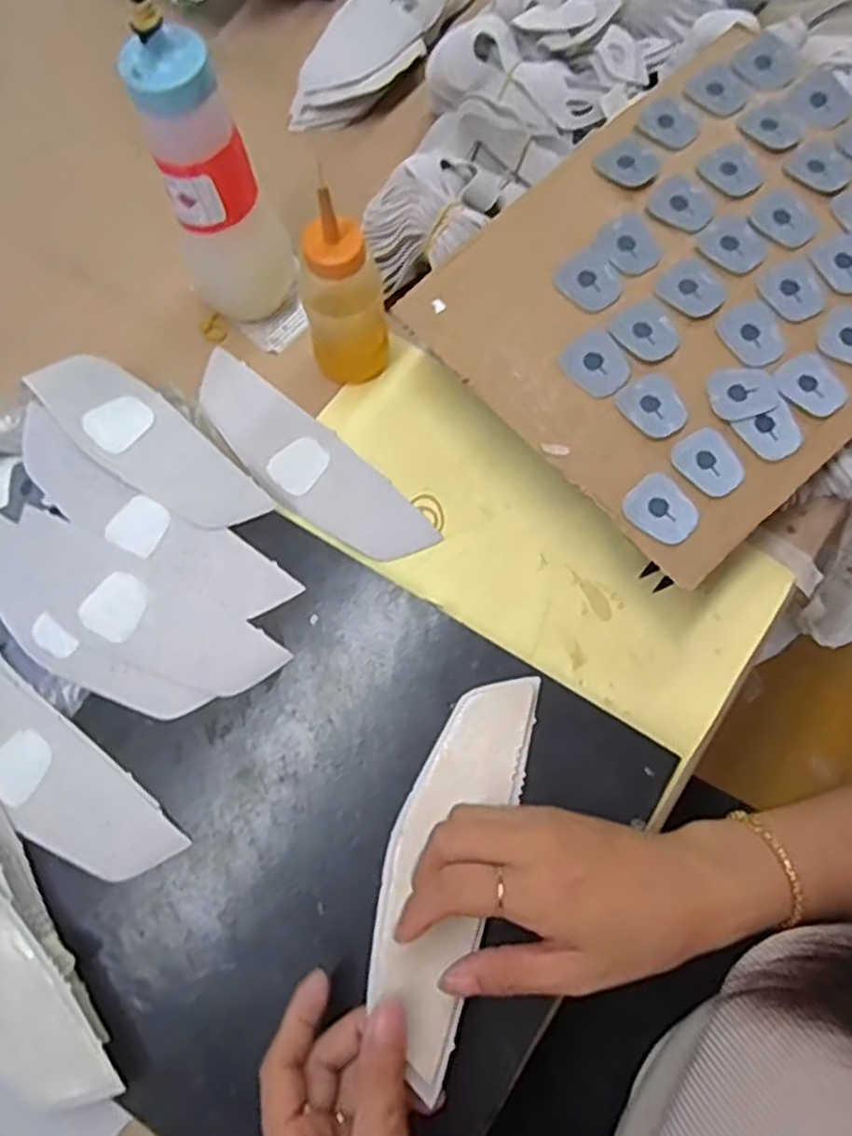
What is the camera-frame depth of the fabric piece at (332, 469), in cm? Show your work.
Edges: (208, 360), (426, 549)
True span parallel to the image plane: about 19.3 cm
Apparent span = sqrt((426 - 208)^2 + (549 - 360)^2) = 289 px
Focal length: about 730 px
Depth = focal length * true span / apparent span = 730 * 19.3 / 289 = 48.8 cm
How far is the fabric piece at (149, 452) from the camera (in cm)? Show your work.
Edges: (55, 363), (234, 526)
True span parallel to the image plane: about 15.0 cm
Apparent span = sqrt((234 - 55)^2 + (526 - 363)^2) = 242 px
Depth = focal length * true span / apparent span = 730 * 15.0 / 242 = 45.2 cm
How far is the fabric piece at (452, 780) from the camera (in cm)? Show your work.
Edges: (536, 676), (425, 1110)
True span parallel to the image plane: about 22.9 cm
Apparent span = sqrt((536 - 425)^2 + (1110 - 676)^2) = 448 px
Depth = focal length * true span / apparent span = 730 * 22.9 / 448 = 37.3 cm
